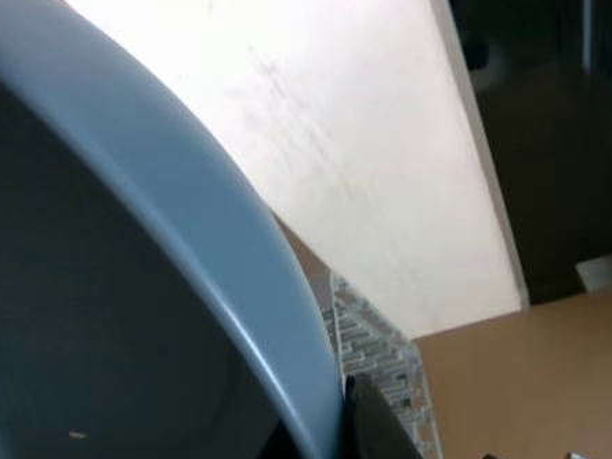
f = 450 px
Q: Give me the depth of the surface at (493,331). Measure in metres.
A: 1.206
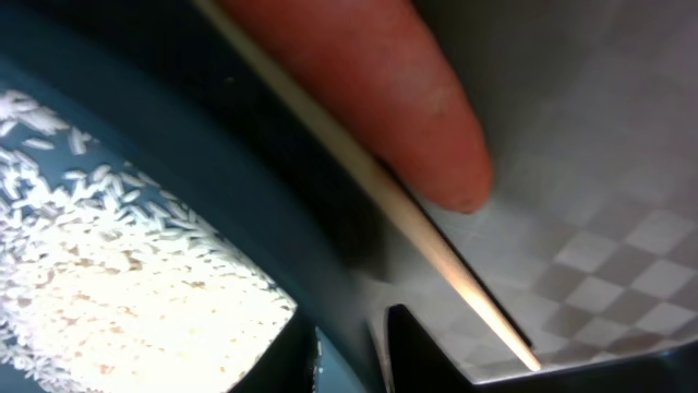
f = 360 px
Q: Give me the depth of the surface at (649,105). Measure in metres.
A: 0.074
